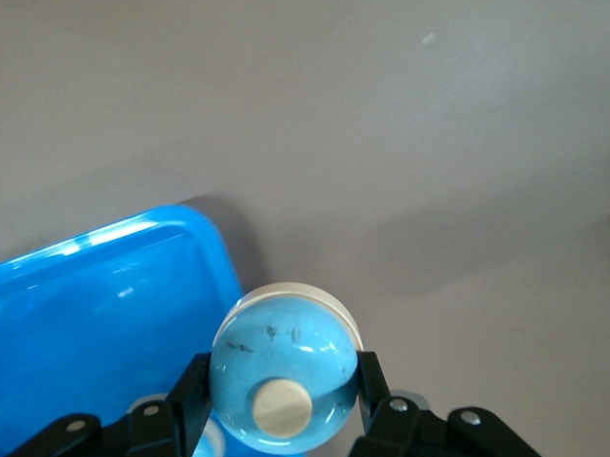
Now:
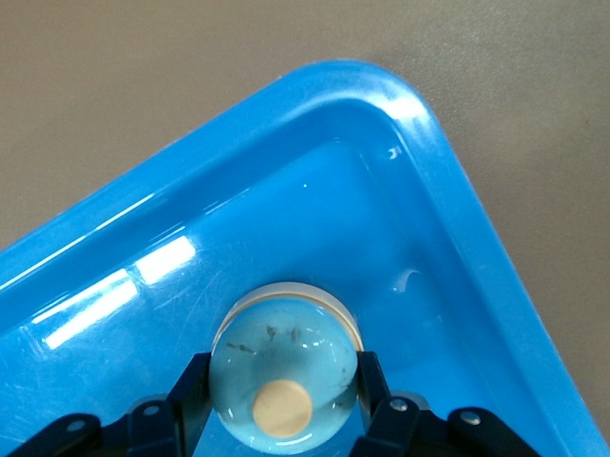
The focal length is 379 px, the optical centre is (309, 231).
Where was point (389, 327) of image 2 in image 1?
[198, 336]
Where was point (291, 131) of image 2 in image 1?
[150, 233]
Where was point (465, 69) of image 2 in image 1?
[255, 210]
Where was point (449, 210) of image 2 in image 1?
[217, 286]
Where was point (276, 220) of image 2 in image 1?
[146, 269]
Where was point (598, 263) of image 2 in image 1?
hidden
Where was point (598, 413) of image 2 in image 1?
hidden
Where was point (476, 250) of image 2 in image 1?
[228, 307]
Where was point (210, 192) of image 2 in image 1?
[109, 251]
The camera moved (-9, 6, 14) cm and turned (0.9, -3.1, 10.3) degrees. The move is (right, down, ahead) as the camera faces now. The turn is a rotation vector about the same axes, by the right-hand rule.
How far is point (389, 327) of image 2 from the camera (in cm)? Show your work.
Same point in image 1: (198, 336)
Lens distortion: small
Without the rotation = (198, 336) rotated by (-0.9, 3.1, -10.3) degrees = (240, 357)
Disparity in x = 240 - 389 = -149 px
Pixels from centre = 240 - 309 = -69 px
Depth = (focal length * move right - pixels from centre * move ahead) / disparity = (379 * (-9) - (-69) * 14) / (-149) = (-3411 - (-966)) / (-149) = -2445 / (-149) = 16.4 cm
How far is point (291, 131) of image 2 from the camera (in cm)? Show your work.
Same point in image 1: (150, 233)
Lens distortion: small
Without the rotation = (150, 233) rotated by (-0.9, 3.1, -10.3) degrees = (177, 265)
Disparity in y = 265 - 131 = 134 px
Pixels from centre = 265 - 231 = 34 px
Depth = (focal length * move down - pixels from centre * move ahead) / disparity = (379 * 6 - 34 * 14) / 134 = (2274 - 476) / 134 = 1798 / 134 = 13.4 cm
